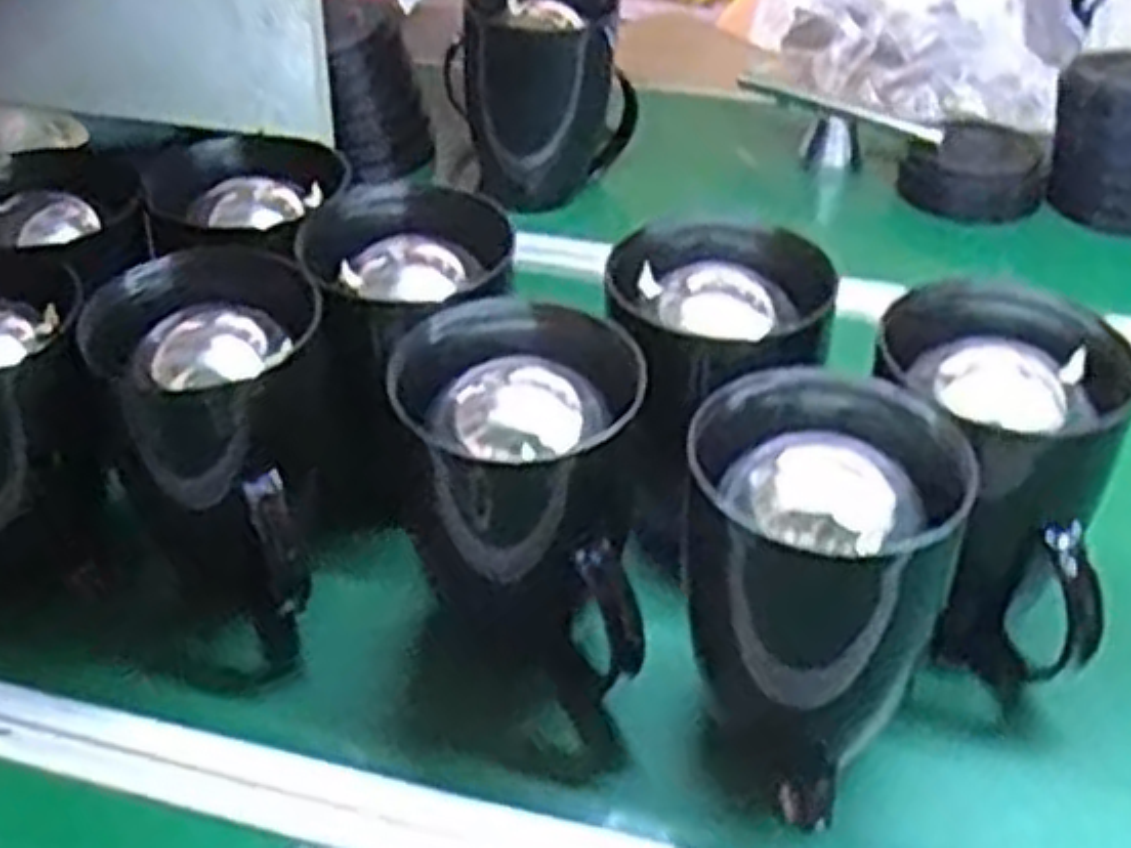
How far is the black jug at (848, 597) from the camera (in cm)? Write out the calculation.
Endpoints: (906, 388), (787, 823)
True span ~ 22.9 cm
Span in pixels = sqrt((906 - 787)**2 + (823 - 388)**2) = 451 px
Focal length ~ 1320 px
Distance from the camera = focal length * true span / span in pixels = 1320 * 22.9 / 451 = 67.0 cm
